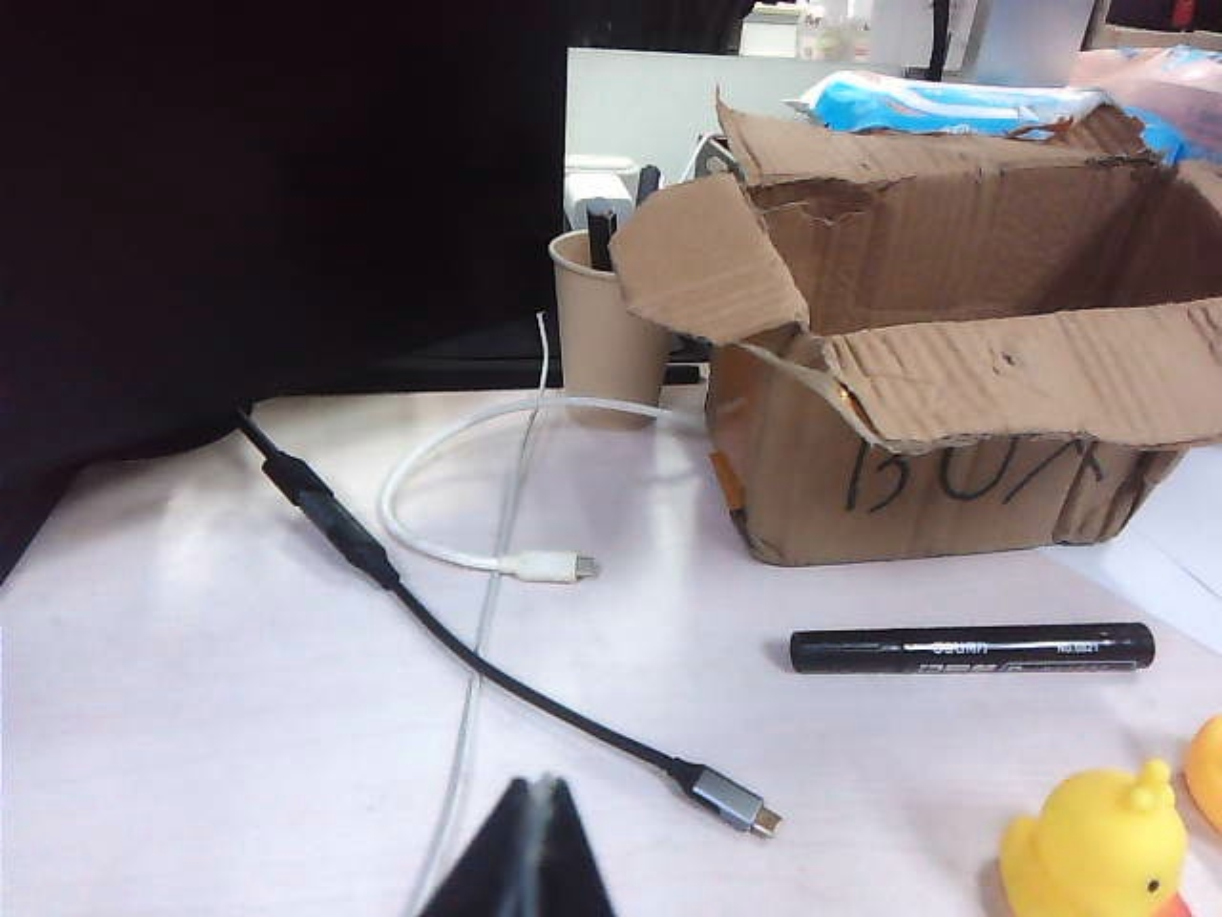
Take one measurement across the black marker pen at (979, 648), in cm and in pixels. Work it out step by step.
Actual size ≈ 14.0 cm
Endpoints: (789, 651), (1154, 647)
Apparent size = √((1154 - 789)² + (651 - 647)²) = 365 px
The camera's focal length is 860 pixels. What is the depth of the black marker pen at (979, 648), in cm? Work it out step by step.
Distance = focal length · actual size / apparent size = 860 · 14.0 / 365 = 33.0 cm
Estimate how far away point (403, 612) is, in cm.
34.0
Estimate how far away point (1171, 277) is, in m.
0.38
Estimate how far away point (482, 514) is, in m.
0.40
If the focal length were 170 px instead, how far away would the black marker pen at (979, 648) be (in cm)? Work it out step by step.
Distance = focal length · actual size / apparent size = 170 · 14.0 / 365 = 6.5 cm
